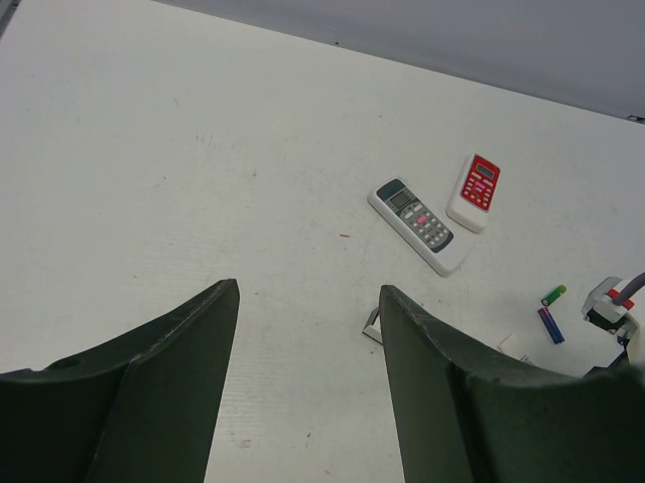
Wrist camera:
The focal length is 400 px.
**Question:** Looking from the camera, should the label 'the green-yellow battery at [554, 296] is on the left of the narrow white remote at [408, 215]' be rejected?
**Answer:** yes

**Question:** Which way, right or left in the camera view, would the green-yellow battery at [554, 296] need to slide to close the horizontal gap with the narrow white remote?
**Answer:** left

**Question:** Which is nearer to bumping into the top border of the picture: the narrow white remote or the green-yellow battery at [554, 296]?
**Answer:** the narrow white remote

